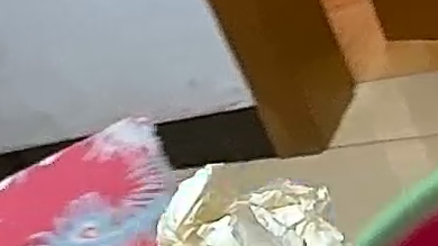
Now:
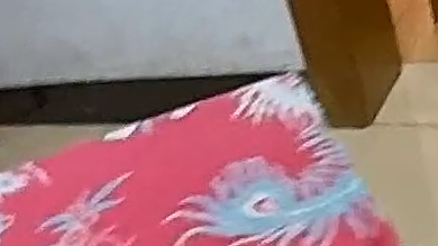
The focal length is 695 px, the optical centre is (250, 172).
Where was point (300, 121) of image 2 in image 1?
[135, 153]
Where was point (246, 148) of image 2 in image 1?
[89, 184]
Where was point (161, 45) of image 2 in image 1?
[118, 98]
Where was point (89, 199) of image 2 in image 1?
out of view
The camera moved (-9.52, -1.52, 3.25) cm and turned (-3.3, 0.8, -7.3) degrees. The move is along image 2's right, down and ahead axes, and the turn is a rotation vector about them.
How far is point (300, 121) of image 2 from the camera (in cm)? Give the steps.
Same point in image 1: (135, 153)
Lens distortion: small
With the camera's turn undone = (135, 153) rotated by (3.3, -0.8, 7.3) degrees = (130, 98)
Parallax in x = 130 - 300 = -170 px
Pixels from centre = 130 - 250 = -120 px
Depth = (focal length * move right - pixels from centre * move ahead) / parallax = (695 * (-9.52) - (-120) * 3.25) / (-170) = (-6616.4 - (-390)) / (-170) = -6226.4 / (-170) = 36.6 cm
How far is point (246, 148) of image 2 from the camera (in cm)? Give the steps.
Same point in image 1: (89, 184)
Lens distortion: small
With the camera's turn undone = (89, 184) rotated by (3.3, -0.8, 7.3) degrees = (81, 123)
Parallax in x = 81 - 246 = -165 px
Pixels from centre = 81 - 250 = -169 px
Depth = (focal length * move right - pixels from centre * move ahead) / parallax = (695 * (-9.52) - (-169) * 3.25) / (-165) = (-6616.4 - (-549.25)) / (-165) = -6067.15 / (-165) = 36.8 cm
